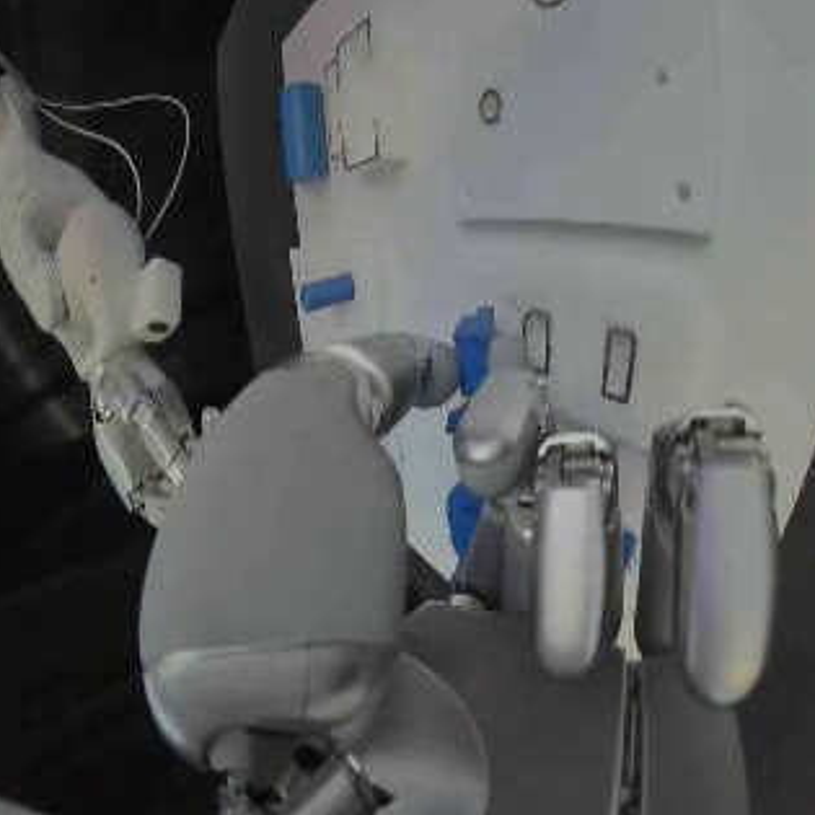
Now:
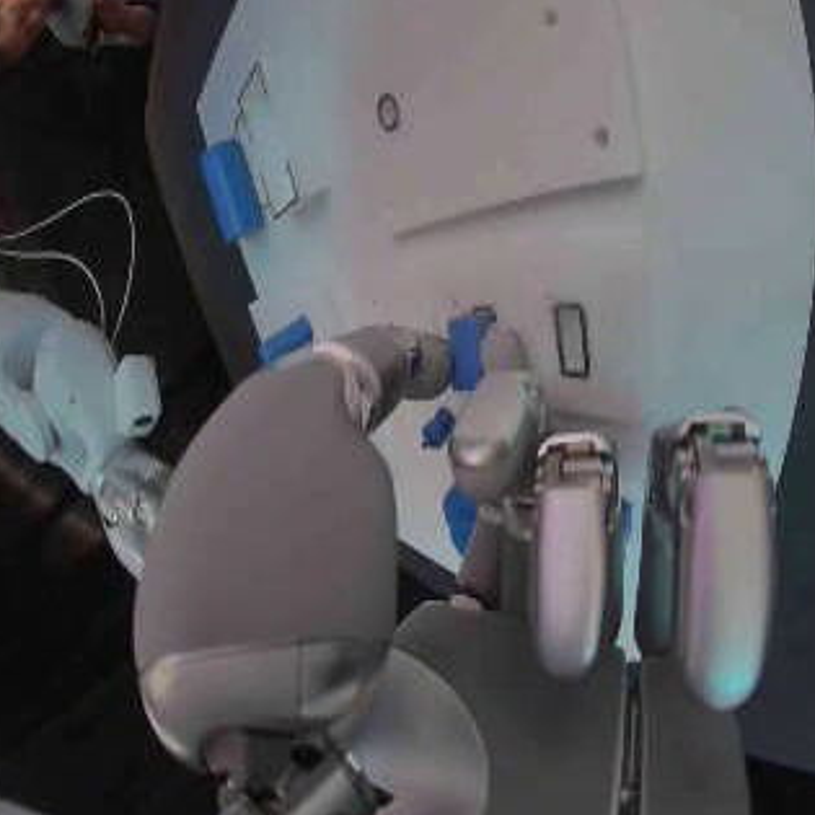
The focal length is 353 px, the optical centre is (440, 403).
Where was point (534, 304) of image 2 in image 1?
[591, 322]
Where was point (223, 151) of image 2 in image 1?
[303, 93]
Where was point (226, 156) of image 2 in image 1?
[305, 98]
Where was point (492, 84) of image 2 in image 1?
[597, 114]
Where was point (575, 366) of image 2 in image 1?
[616, 389]
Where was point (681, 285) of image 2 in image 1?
[725, 342]
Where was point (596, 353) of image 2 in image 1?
[639, 381]
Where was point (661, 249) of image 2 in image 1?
[713, 305]
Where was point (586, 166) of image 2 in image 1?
[665, 213]
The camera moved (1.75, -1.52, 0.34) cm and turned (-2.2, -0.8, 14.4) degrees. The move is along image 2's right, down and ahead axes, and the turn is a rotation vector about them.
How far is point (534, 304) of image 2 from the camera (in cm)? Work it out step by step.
In image 1: (591, 322)
Lens distortion: too large to triangulate
Depth ≈ 12.6 cm
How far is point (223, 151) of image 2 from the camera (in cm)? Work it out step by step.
In image 1: (303, 93)
Lens distortion: too large to triangulate
Depth ≈ 19.9 cm
